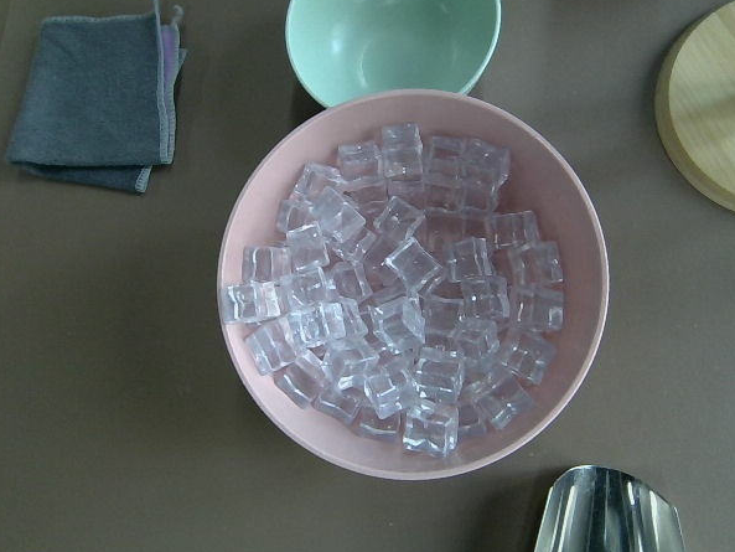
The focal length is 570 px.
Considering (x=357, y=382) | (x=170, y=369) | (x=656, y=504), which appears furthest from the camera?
(x=170, y=369)

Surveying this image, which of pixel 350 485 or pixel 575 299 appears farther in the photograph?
pixel 350 485

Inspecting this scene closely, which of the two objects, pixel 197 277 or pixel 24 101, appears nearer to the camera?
pixel 197 277

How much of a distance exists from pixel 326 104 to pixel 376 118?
49 millimetres

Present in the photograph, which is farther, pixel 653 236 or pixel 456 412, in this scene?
pixel 653 236

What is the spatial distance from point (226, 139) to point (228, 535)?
0.914 feet

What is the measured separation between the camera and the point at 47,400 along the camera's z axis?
0.420m

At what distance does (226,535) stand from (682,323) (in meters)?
0.326

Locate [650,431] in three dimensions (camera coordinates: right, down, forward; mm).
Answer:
(173, 95, 353)

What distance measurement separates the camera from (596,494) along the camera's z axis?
34.4cm

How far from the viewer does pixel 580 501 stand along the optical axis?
34.4 centimetres

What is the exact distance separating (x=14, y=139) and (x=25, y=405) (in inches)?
7.86

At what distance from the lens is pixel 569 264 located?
0.998 feet

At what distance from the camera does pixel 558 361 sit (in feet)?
0.954

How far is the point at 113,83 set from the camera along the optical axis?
43.7 centimetres

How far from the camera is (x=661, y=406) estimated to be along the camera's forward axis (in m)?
0.354

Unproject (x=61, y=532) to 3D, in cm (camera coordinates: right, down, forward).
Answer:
(-21.6, 18.1, 40.5)

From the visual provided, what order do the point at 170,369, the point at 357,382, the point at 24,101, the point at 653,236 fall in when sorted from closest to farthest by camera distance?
1. the point at 357,382
2. the point at 653,236
3. the point at 170,369
4. the point at 24,101

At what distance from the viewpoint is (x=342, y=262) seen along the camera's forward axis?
0.337 meters

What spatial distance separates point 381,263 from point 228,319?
3.70 inches

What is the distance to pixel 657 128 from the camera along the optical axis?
1.233ft

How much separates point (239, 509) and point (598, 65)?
0.386 m

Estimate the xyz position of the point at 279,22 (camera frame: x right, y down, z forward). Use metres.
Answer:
(-0.067, -0.192, 0.432)
